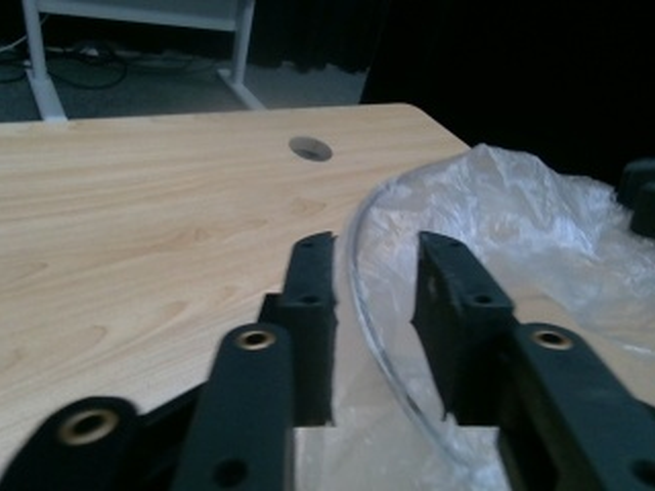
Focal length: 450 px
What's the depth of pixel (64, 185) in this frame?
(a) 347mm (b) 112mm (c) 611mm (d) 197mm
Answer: a
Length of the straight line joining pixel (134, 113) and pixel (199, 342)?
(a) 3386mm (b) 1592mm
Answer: b
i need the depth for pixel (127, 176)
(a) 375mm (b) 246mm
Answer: a
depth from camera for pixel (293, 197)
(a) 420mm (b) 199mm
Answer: a
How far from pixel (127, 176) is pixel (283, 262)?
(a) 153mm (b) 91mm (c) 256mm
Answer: a
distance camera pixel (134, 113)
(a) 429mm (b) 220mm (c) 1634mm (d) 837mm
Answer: c
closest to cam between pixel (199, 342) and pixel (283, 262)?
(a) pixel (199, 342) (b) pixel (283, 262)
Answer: a
